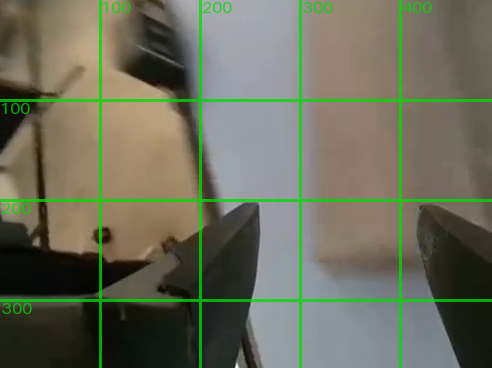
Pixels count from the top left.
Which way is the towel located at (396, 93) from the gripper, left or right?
right
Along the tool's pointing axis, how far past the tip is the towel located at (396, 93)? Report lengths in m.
approx. 0.121 m
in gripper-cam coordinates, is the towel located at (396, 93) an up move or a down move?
up
